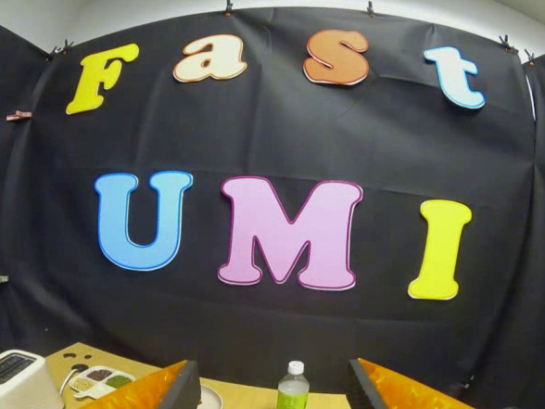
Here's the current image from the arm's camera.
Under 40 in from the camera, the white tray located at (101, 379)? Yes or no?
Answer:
yes
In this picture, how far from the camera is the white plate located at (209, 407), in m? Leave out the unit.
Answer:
0.540
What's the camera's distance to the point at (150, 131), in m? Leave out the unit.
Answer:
0.830
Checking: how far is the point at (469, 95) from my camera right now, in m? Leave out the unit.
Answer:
0.736
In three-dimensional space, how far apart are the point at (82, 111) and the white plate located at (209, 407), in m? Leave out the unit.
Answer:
1.112
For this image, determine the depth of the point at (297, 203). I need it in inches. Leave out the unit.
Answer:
29.7
